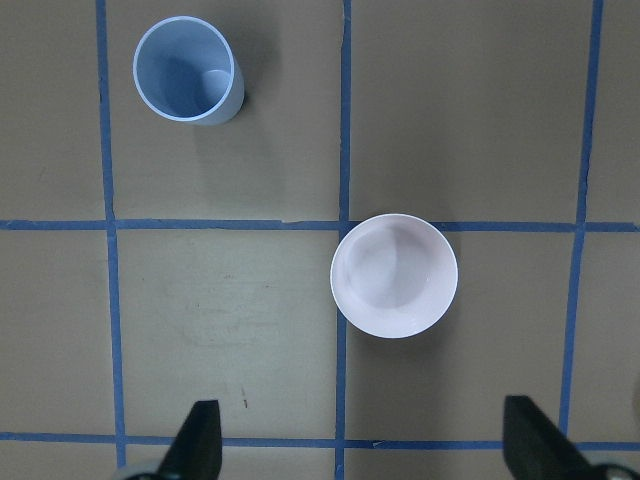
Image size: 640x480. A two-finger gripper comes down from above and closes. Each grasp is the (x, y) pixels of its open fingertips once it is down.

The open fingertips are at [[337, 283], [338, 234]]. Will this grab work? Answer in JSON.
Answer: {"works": false, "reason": "finger_hits_object"}

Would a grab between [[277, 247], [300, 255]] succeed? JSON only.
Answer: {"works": false, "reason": "misses"}

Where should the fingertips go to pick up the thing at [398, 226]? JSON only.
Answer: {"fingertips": [[413, 278], [461, 289]]}

